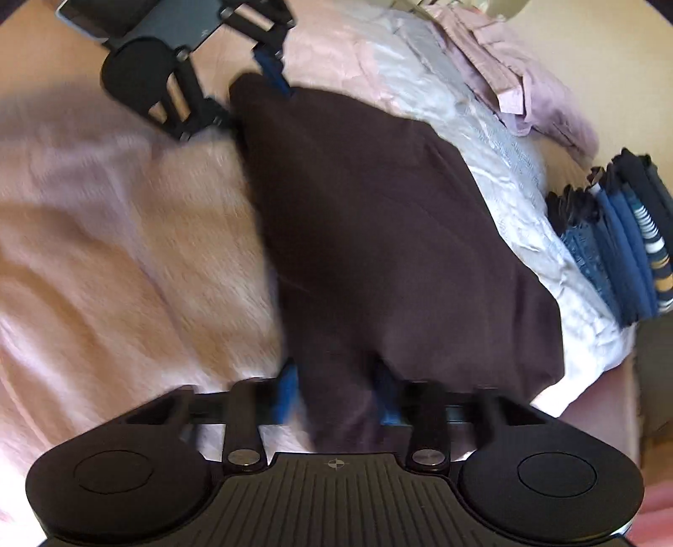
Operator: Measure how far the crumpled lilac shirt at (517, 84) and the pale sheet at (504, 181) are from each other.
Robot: 47.6 cm.
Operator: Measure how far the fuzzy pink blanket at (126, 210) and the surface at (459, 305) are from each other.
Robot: 23.9 cm.
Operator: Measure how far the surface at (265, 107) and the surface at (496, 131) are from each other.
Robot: 68.4 cm.
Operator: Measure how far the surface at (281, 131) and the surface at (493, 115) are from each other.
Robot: 77.9 cm.
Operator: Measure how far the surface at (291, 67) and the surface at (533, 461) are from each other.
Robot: 46.9 cm.
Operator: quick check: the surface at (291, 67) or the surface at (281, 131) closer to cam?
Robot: The surface at (281, 131).
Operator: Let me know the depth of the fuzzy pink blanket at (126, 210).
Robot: 15.2 cm.
